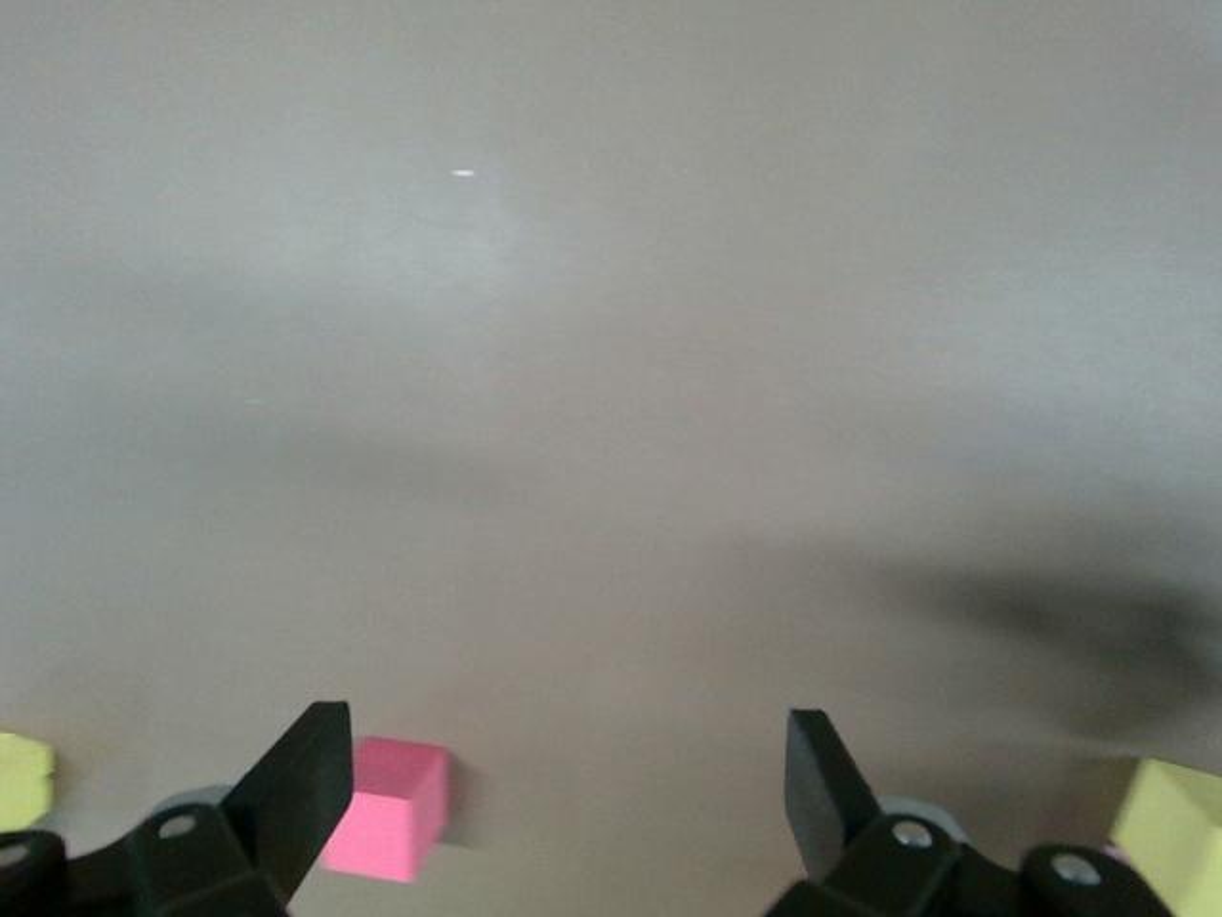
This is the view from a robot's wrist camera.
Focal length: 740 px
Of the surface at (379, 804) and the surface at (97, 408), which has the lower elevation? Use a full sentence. Of the surface at (379, 804) and the surface at (97, 408), the surface at (97, 408) is lower.
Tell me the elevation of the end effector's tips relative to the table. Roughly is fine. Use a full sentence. The fingertips are 30 cm off the table.
